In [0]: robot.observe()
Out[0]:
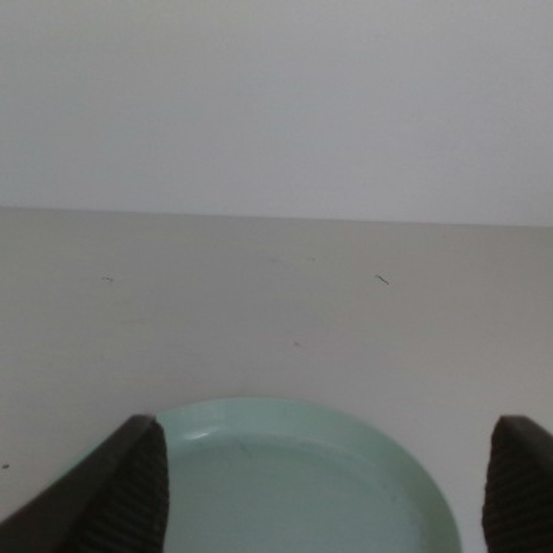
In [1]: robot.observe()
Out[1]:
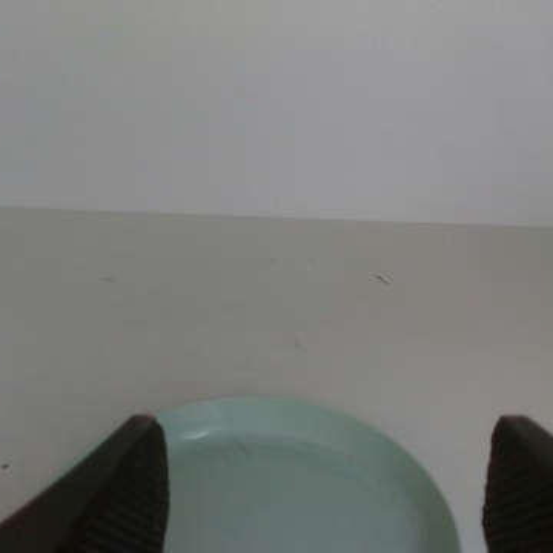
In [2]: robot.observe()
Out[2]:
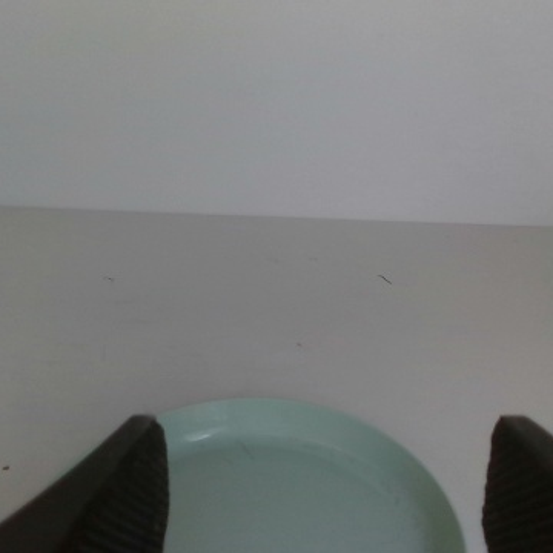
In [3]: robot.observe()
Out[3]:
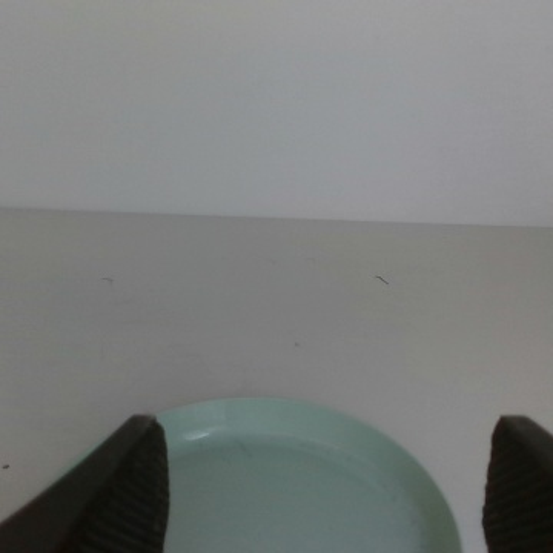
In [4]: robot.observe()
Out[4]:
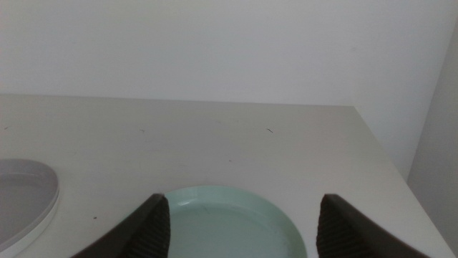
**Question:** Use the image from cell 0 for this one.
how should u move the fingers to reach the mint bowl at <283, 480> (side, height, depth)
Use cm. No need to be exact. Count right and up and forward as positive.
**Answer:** (-1, -14, +19)

